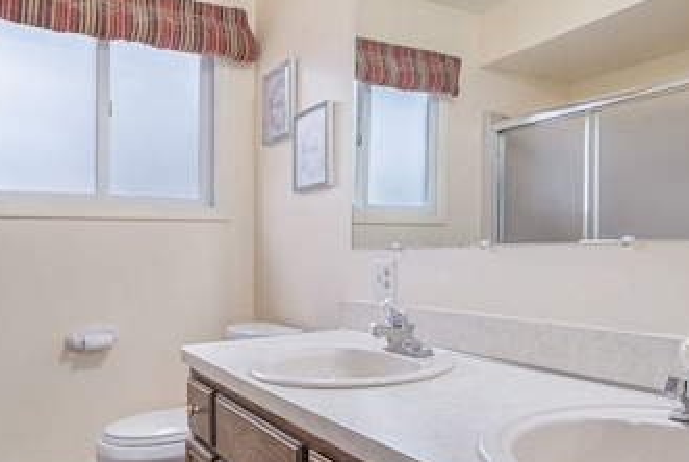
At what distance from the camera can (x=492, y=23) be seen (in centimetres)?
146

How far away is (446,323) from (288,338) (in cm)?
50

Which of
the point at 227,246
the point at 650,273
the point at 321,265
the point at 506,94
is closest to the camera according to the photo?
the point at 650,273

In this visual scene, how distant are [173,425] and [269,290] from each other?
74cm

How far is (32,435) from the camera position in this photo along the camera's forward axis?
92.8 inches

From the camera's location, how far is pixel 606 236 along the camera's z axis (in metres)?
1.19

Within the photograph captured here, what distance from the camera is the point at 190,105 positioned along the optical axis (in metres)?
2.78

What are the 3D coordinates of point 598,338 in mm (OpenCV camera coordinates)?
(504, 213, 1154)

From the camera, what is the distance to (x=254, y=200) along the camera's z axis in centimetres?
280

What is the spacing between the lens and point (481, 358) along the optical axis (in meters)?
1.43

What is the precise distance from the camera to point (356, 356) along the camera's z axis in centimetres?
160

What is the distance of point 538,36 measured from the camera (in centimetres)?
134

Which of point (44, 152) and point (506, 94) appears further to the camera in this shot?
point (44, 152)

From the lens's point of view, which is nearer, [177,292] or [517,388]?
[517,388]

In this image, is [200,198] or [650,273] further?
[200,198]

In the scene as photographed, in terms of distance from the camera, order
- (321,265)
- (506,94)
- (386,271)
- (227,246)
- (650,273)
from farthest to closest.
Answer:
1. (227,246)
2. (321,265)
3. (386,271)
4. (506,94)
5. (650,273)

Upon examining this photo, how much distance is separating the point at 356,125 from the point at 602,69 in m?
0.94

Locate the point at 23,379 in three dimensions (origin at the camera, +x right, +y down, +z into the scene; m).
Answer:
(-1.21, 0.57, 2.36)

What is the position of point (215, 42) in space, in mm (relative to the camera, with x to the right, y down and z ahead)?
(-541, -796, 2668)

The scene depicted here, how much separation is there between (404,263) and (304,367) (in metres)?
0.45

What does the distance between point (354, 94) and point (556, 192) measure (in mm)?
908

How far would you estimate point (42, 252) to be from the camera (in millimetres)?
2403

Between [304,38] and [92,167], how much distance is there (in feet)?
3.33
